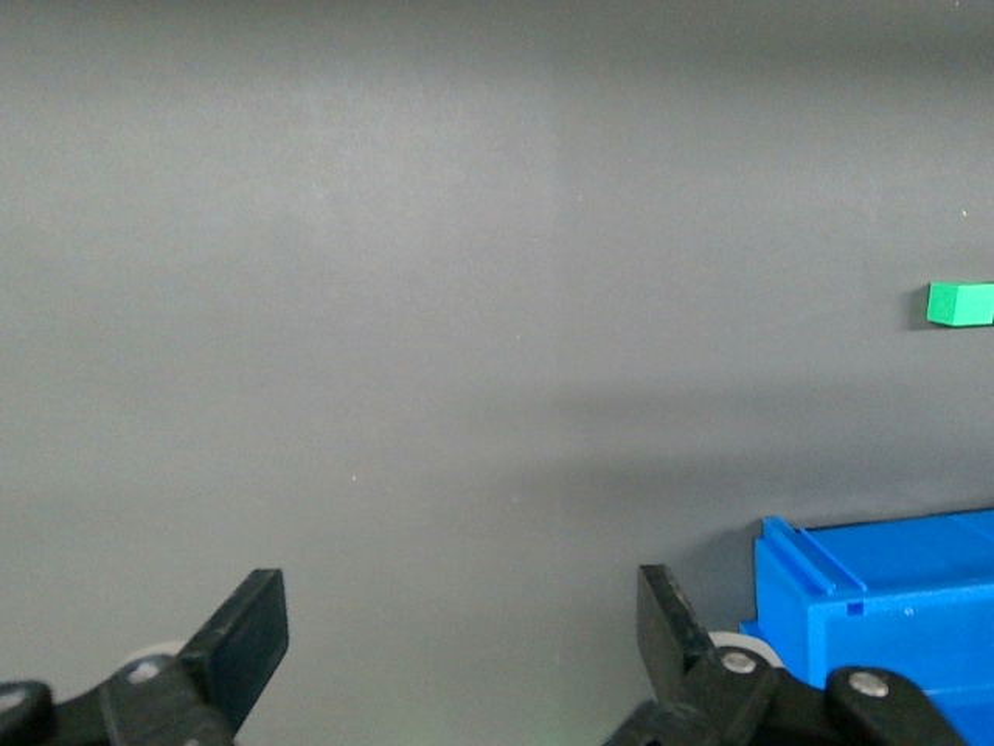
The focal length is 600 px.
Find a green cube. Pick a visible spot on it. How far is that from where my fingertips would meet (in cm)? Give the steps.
Where the fingertips would meet: at (464, 607), depth ≈ 16.4 cm
Green cube: at (962, 303), depth ≈ 51.6 cm
Ahead = object depth - fingertip depth = 51.6 - 16.4 = 35.2 cm
Right of the fingertips ≈ 40.8 cm
Down from the fingertips ≈ -12.8 cm
Total distance = √(ahead² + right² + down²) = √(35.2² + 40.8² + (-12.8)²) = 55.4 cm
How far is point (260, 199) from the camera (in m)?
0.533
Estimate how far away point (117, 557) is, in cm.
60.9
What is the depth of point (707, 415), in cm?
57.5
